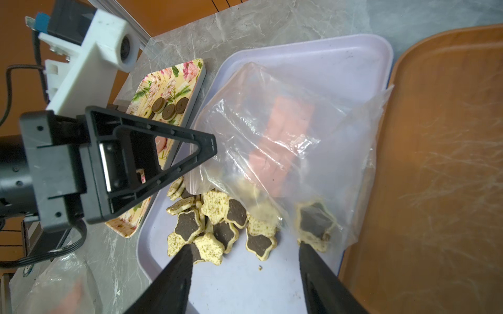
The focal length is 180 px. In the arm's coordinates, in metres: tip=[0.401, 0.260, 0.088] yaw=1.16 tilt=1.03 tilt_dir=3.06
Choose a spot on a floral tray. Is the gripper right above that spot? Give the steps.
Floral tray: at (187, 71)
Going straight down, the gripper lands at: (286, 253)
Gap right in the picture ~ -0.170 m
Gap up in the picture ~ 0.299 m
Picture right, in the arm's axes = (cos(yaw), sin(yaw)) = (cos(1.16), sin(1.16)) = (0.399, 0.917)
Picture up, in the arm's axes = (-sin(yaw), cos(yaw)) = (-0.917, 0.399)
Move = gap right * picture right + gap up * picture up = -0.170 * (0.399, 0.917) + 0.299 * (-0.917, 0.399) = (-0.342, -0.037) m
New position = tip + move = (0.401, 0.260) + (-0.342, -0.037) = (0.059, 0.223) m
Distance to move = sqrt((-0.342)**2 + (-0.037)**2) = 0.344 m
Lined up (within 0.02 m)? 0.344 >= 0.02, so no
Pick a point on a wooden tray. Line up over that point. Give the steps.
Wooden tray: at (441, 168)
Going straight down, the gripper lands at: (286, 253)
Gap right in the picture ~ 0.115 m
Gap up in the picture ~ 0.049 m
Picture right, in the arm's axes = (cos(yaw), sin(yaw)) = (cos(1.16), sin(1.16)) = (0.399, 0.917)
Picture up, in the arm's axes = (-sin(yaw), cos(yaw)) = (-0.917, 0.399)
Move = gap right * picture right + gap up * picture up = 0.115 * (0.399, 0.917) + 0.049 * (-0.917, 0.399) = (0.001, 0.125) m
New position = tip + move = (0.401, 0.260) + (0.001, 0.125) = (0.402, 0.385) m
Distance to move = sqrt(0.001**2 + 0.125**2) = 0.125 m
Lined up already (within 0.02 m)? 0.125 >= 0.02, so no
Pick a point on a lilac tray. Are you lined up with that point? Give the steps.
Lilac tray: at (340, 51)
Going straight down, the gripper lands at: (286, 253)
Gap right in the picture ~ 0.082 m
Gap up in the picture ~ 0.187 m
Picture right, in the arm's axes = (cos(yaw), sin(yaw)) = (cos(1.16), sin(1.16)) = (0.399, 0.917)
Picture up, in the arm's axes = (-sin(yaw), cos(yaw)) = (-0.917, 0.399)
Move = gap right * picture right + gap up * picture up = 0.082 * (0.399, 0.917) + 0.187 * (-0.917, 0.399) = (-0.139, 0.150) m
New position = tip + move = (0.401, 0.260) + (-0.139, 0.150) = (0.262, 0.410) m
Distance to move = sqrt((-0.139)**2 + 0.150**2) = 0.205 m
Lined up (within 0.02 m)? 0.205 >= 0.02, so no
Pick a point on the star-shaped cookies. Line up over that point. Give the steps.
Star-shaped cookies: at (215, 222)
Going straight down, the gripper lands at: (286, 253)
Gap right in the picture ~ -0.064 m
Gap up in the picture ~ 0.024 m
Picture right, in the arm's axes = (cos(yaw), sin(yaw)) = (cos(1.16), sin(1.16)) = (0.399, 0.917)
Picture up, in the arm's axes = (-sin(yaw), cos(yaw)) = (-0.917, 0.399)
Move = gap right * picture right + gap up * picture up = -0.064 * (0.399, 0.917) + 0.024 * (-0.917, 0.399) = (-0.048, -0.049) m
New position = tip + move = (0.401, 0.260) + (-0.048, -0.049) = (0.353, 0.211) m
Distance to move = sqrt((-0.048)**2 + (-0.049)**2) = 0.069 m
Lined up already (within 0.02 m)? 0.069 >= 0.02, so no
